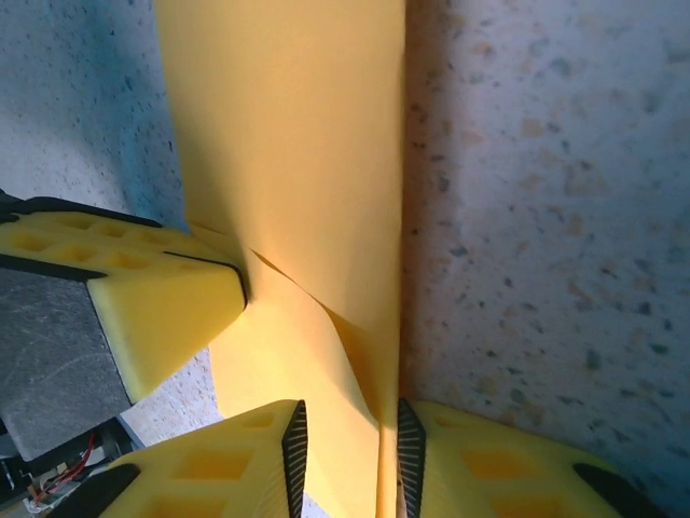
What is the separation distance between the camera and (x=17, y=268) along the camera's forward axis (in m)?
0.09

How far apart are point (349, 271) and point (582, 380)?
0.05 metres

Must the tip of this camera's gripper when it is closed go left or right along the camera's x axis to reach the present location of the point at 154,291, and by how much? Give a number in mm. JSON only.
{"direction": "left", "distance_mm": 49}

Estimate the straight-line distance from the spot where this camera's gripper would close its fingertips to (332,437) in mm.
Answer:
32

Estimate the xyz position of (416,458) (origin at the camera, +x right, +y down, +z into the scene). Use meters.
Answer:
(0.012, 0.033, 0.072)

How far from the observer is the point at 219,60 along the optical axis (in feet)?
0.33

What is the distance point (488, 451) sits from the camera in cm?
6.9

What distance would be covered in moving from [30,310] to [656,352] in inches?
4.72

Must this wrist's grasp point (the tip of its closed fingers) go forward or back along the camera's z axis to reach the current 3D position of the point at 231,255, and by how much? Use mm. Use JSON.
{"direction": "forward", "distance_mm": 34}

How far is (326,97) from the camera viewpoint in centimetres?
8.1

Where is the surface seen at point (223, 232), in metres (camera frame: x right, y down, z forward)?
(-0.037, -0.009, 0.126)

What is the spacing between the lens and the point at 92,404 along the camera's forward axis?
106mm

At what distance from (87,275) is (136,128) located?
0.07 meters

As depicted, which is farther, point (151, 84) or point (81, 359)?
point (151, 84)

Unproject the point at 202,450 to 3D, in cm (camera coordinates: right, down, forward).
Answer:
(-2.4, 3.1, 6.9)

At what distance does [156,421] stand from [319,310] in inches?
8.75

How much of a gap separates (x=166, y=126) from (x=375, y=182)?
86 millimetres

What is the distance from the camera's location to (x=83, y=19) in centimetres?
15.0

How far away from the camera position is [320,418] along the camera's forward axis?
0.399 ft

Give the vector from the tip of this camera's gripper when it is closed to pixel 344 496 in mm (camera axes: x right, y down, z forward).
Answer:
(-2, 36, 34)

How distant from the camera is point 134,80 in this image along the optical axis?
0.14m

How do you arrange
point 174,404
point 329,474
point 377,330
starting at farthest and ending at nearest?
point 174,404 → point 329,474 → point 377,330

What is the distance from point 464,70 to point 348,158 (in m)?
0.03

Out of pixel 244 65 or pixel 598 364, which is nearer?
pixel 598 364

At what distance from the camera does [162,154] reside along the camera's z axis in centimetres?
14.1

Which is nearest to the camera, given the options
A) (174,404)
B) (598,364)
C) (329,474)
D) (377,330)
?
(598,364)

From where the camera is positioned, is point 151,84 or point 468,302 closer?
point 468,302
